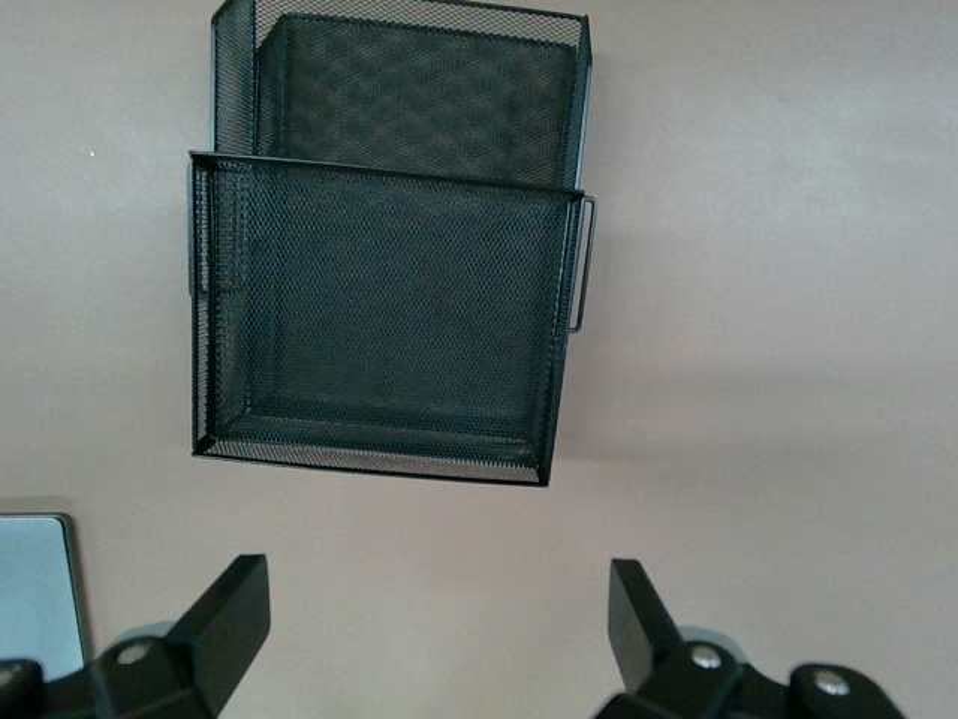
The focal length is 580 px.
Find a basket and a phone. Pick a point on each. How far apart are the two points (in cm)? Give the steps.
Basket: pixel (391, 202), depth ≈ 38.6 cm
Phone: pixel (41, 602), depth ≈ 56.9 cm
Difference in the image plane ≈ 51.1 cm
Depth difference = 56.9 − 38.6 = 18.3 cm
Straight-line distance = √(difference in the image plane² + depth difference²) = √(51.1² + 18.3²) = 54.3 cm
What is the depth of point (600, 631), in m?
0.590
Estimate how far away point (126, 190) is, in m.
0.501
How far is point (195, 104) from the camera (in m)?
0.488
